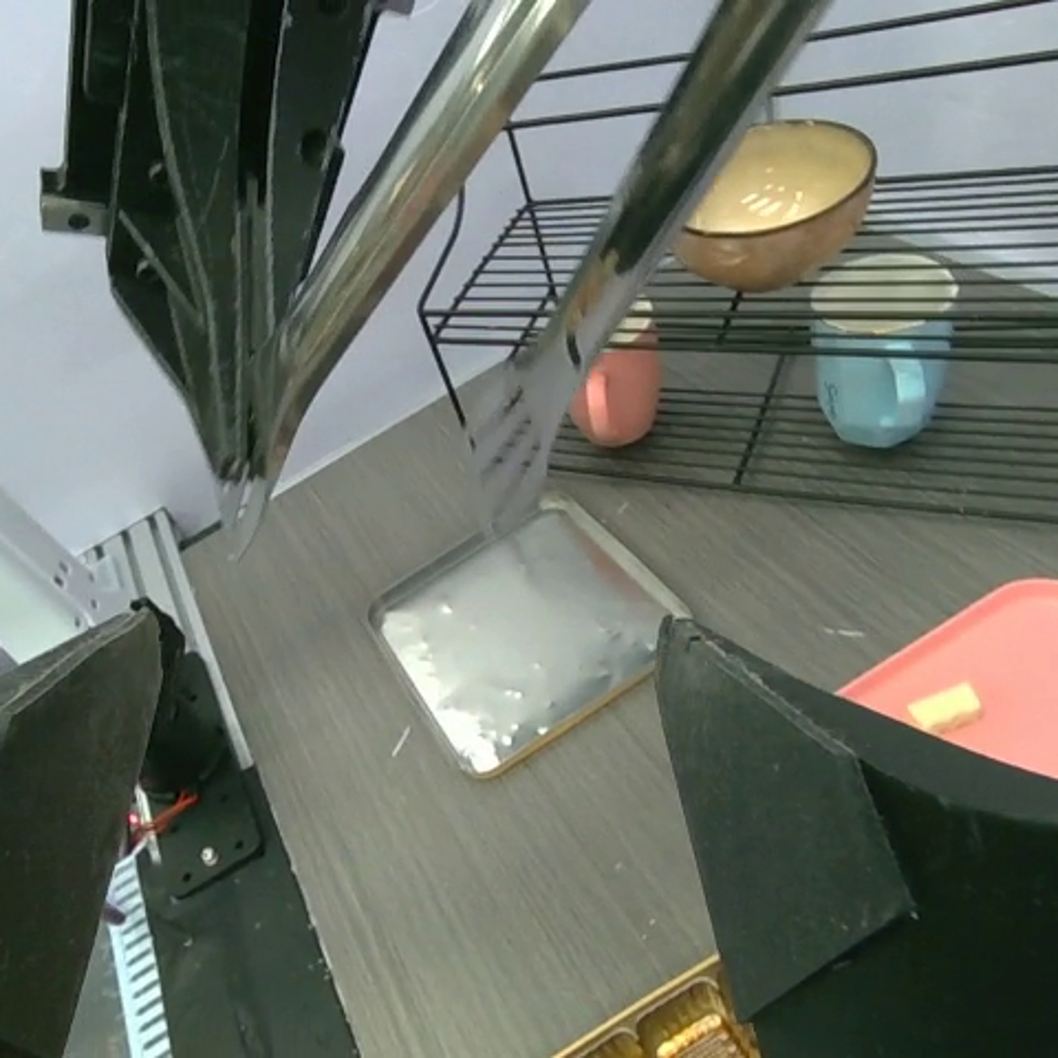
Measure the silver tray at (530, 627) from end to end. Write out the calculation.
Physical span: about 18.7 cm
Edges: (416, 699), (635, 558)
Span in pixels = sqrt((635 - 416)^2 + (699 - 558)^2) = 260 px
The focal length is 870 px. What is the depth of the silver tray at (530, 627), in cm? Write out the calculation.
Depth = focal length * physical span / span in pixels = 870 * 18.7 / 260 = 62.6 cm
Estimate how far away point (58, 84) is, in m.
0.619
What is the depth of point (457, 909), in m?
0.500
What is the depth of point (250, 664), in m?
0.685
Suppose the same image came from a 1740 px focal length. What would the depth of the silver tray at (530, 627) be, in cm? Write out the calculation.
Depth = focal length * physical span / span in pixels = 1740 * 18.7 / 260 = 125.1 cm
